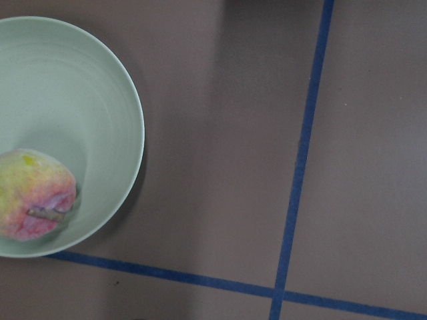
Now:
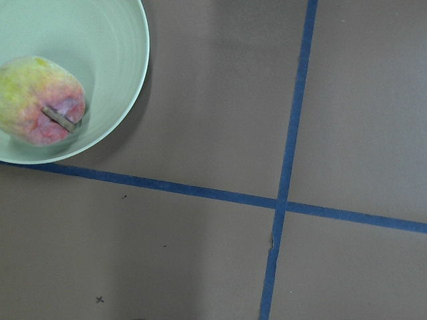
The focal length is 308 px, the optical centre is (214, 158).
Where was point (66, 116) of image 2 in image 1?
[55, 208]
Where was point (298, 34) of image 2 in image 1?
[298, 117]
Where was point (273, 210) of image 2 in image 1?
[270, 299]
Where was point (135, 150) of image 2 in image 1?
[128, 235]
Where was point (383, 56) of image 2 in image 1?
[385, 142]
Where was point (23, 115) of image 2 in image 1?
[7, 219]
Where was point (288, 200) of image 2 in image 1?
[286, 289]
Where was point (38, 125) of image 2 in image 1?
[23, 226]
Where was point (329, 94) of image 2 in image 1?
[329, 180]
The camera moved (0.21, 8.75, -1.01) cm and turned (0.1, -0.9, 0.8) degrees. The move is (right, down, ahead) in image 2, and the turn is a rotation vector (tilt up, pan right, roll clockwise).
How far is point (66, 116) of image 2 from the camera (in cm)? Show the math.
Same point in image 1: (55, 208)
Lens distortion: small
Corrected for the turn = (55, 208) rotated by (-0.1, 0.9, -0.8) degrees = (62, 210)
Disparity in y = 210 - 116 = 94 px
Pixels from centre = 210 - 158 = 52 px
Depth = (focal length * move down - pixels from centre * move ahead) / disparity = (308 * 8.75 - 52 * (-1.01)) / 94 = (2695 - (-52.52)) / 94 = 2747.52 / 94 = 29.2 cm
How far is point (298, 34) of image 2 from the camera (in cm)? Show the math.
Same point in image 1: (298, 117)
Lens distortion: small
Corrected for the turn = (298, 117) rotated by (-0.1, 0.9, -0.8) degrees = (303, 116)
Disparity in y = 116 - 34 = 82 px
Pixels from centre = 116 - 158 = -42 px
Depth = (focal length * move down - pixels from centre * move ahead) / disparity = (308 * 8.75 - (-42) * (-1.01)) / 82 = (2695 - 42.42) / 82 = 2652.58 / 82 = 32.3 cm
